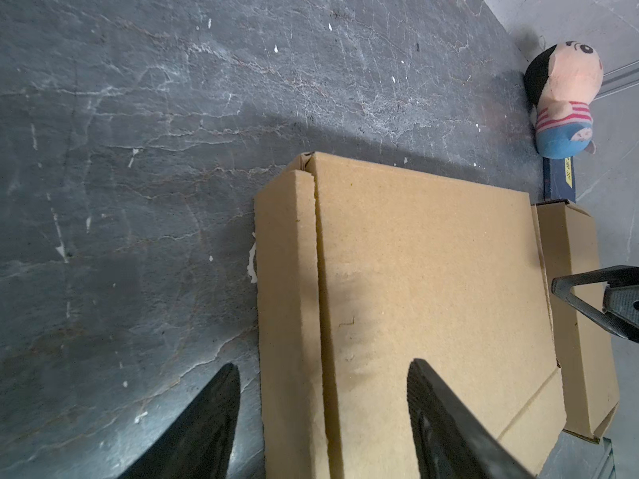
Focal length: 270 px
Input: Which would the camera see as farther away: point column 195, row 181 or point column 310, row 125? Use a full sentence.
Output: Given point column 195, row 181 and point column 310, row 125, the farther one from the lens is point column 310, row 125.
Input: Could you figure out which of point column 60, row 273 and point column 439, row 52 is farther away? Use a full sentence.
Output: Between point column 60, row 273 and point column 439, row 52, the one lying at greater depth is point column 439, row 52.
Input: Depth estimate for point column 244, row 256, please. Answer in cm. Use a full sentence.
Output: The range from the camera to point column 244, row 256 is 14.3 cm.
Input: From the camera's point of view, which is nearer: point column 355, row 143 or point column 418, row 72? Use a full sentence.
Output: In the comparison between point column 355, row 143 and point column 418, row 72, the closer to the camera is point column 355, row 143.
